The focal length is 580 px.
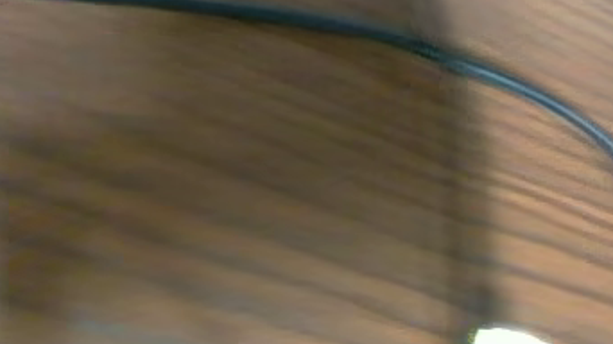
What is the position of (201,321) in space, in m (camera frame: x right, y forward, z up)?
(-0.026, 0.148, -0.038)

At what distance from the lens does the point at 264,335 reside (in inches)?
6.04

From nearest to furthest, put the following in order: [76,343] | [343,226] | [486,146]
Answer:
1. [76,343]
2. [343,226]
3. [486,146]

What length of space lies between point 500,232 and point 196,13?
0.370 ft

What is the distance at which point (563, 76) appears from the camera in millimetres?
199

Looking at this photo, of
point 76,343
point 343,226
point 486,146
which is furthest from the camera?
point 486,146

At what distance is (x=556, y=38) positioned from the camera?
20.0 centimetres

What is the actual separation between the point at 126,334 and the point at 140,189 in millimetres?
35

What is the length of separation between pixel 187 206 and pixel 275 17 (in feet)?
0.190

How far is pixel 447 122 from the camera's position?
0.180 metres

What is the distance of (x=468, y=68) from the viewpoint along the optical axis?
185 millimetres

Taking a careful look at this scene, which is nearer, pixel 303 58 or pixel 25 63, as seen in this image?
pixel 25 63

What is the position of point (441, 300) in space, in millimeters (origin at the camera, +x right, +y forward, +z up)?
(41, 173, -39)

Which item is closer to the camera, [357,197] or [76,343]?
[76,343]

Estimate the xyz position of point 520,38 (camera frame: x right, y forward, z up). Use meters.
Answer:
(0.073, 0.194, 0.046)

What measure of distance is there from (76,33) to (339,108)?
0.070 meters

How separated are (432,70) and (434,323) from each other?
0.254 ft

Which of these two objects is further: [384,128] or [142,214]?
[384,128]

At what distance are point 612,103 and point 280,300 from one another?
0.469 ft

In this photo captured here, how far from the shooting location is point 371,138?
0.559 feet

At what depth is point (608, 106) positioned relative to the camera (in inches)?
8.08

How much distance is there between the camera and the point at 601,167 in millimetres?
201

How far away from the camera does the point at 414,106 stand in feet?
0.580
